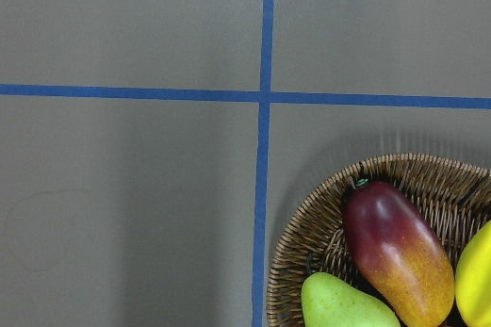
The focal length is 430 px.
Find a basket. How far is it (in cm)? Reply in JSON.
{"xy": [456, 195], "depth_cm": 37.5}
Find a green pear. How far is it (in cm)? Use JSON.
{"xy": [339, 312], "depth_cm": 32.6}
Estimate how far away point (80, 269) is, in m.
0.388
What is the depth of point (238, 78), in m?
0.405
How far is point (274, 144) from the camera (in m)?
0.399
